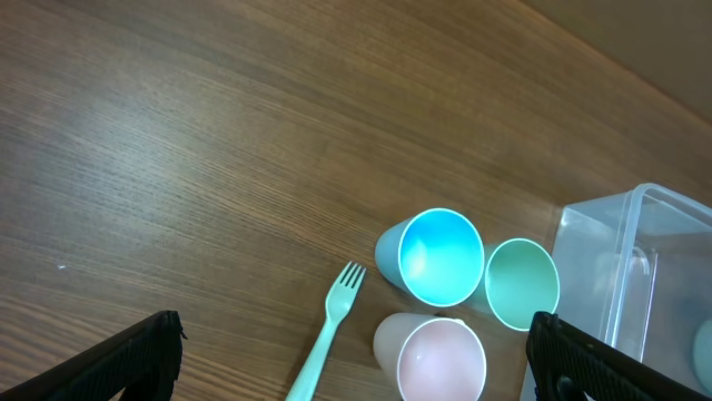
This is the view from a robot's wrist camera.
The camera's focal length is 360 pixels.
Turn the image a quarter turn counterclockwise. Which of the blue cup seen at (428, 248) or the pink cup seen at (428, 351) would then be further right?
the pink cup

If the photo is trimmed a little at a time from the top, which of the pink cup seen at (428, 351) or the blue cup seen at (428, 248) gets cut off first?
the blue cup

